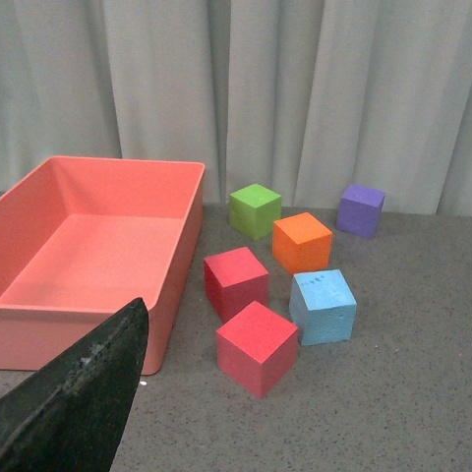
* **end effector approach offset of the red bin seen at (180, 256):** 12.4in
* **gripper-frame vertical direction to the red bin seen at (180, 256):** down
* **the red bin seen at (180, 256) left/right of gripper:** left
